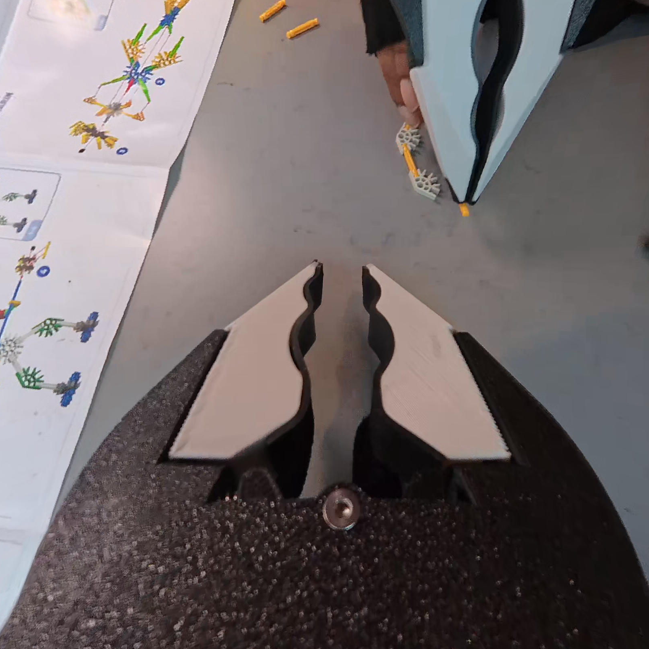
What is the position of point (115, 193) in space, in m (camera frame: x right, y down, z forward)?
(-0.123, -0.079, 0.198)

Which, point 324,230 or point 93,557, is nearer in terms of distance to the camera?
point 93,557

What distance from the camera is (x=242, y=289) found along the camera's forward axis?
179 millimetres

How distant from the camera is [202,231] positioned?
0.19m

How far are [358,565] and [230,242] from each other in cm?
17.0

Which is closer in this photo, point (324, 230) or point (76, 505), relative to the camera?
point (76, 505)

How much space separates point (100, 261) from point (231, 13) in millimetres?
210

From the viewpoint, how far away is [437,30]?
114 millimetres

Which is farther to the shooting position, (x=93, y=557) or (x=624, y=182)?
(x=624, y=182)

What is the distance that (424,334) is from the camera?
0.09 m

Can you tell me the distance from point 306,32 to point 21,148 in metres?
0.20

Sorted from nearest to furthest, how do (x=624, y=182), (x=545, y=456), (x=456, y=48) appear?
(x=545, y=456)
(x=456, y=48)
(x=624, y=182)

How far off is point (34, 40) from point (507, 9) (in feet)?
1.01

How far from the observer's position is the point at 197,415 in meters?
0.07

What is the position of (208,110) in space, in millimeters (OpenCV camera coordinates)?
(-76, -142, 212)

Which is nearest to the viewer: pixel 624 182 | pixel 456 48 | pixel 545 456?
pixel 545 456

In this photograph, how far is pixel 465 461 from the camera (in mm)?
63

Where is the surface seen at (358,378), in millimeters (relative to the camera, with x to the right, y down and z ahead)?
(17, 26, 162)

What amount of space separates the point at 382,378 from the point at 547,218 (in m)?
0.17

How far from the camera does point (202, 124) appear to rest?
0.686ft

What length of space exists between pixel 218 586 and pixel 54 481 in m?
0.16

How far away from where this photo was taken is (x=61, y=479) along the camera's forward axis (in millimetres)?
161

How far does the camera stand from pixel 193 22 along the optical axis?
0.23 metres
